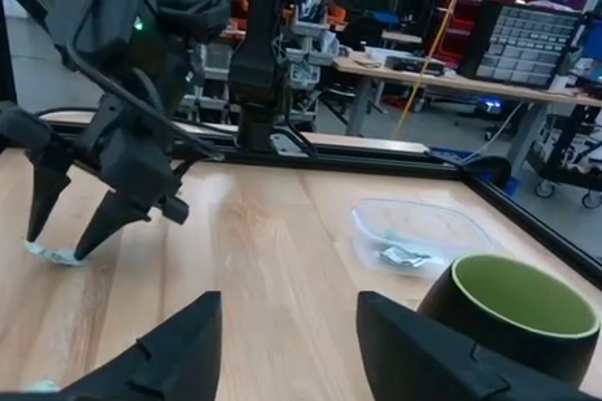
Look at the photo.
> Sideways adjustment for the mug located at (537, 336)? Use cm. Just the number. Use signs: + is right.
14.9
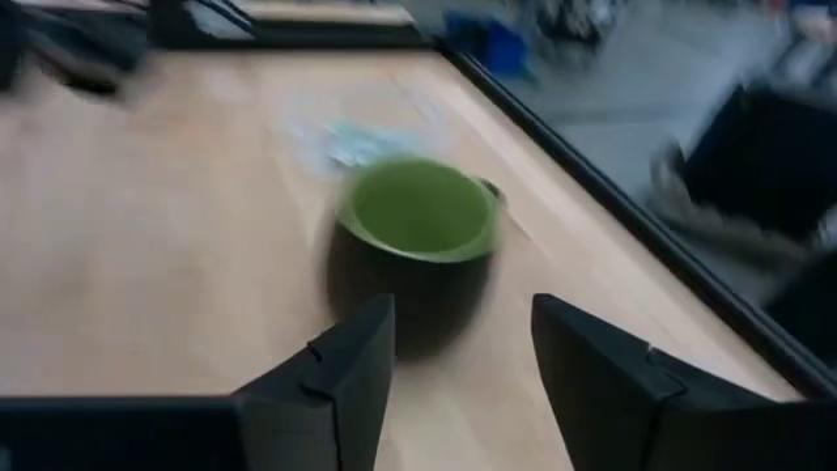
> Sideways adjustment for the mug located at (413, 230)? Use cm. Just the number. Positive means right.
-1.4
